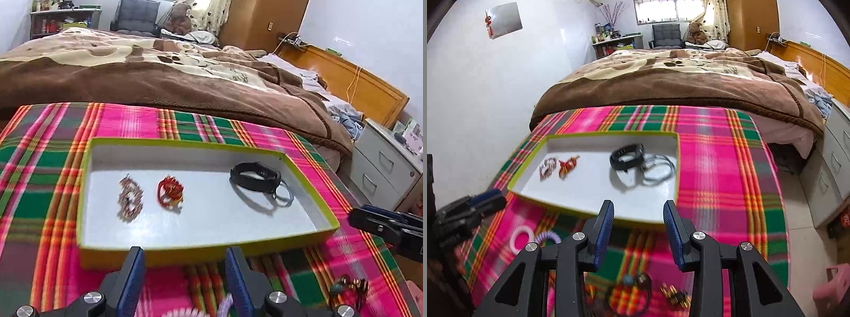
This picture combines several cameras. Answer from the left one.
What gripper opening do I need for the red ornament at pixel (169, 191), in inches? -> 1.1 in
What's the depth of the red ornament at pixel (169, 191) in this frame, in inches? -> 9.9 in
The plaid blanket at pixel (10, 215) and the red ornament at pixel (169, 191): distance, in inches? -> 6.7 in
